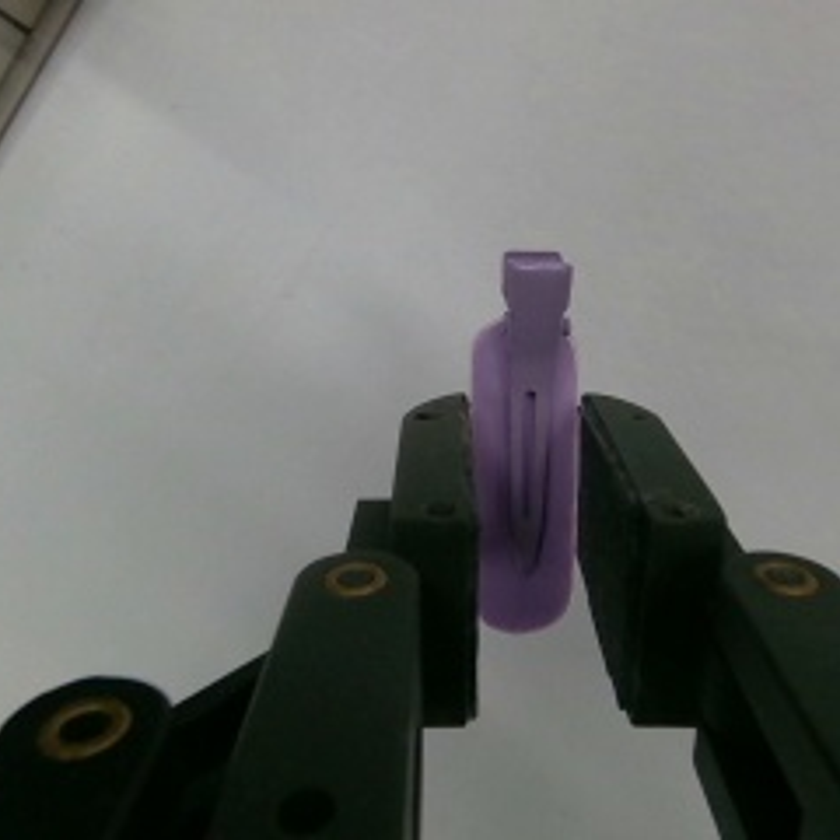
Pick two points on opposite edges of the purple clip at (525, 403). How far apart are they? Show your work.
Physical size ≈ 4.9 cm
Edge pixels: (525, 253), (525, 631)
Apparent size = 631 − 253 = 378 px
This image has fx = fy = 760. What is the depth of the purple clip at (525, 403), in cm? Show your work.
Distance = focal length × physical size ÷ apparent size = 760 × 4.9 ÷ 378 = 9.9 cm
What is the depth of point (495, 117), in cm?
15.8
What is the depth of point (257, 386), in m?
0.163
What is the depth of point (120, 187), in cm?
16.6
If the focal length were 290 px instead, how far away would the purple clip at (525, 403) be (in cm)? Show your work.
Distance = focal length × physical size ÷ apparent size = 290 × 4.9 ÷ 378 = 3.8 cm
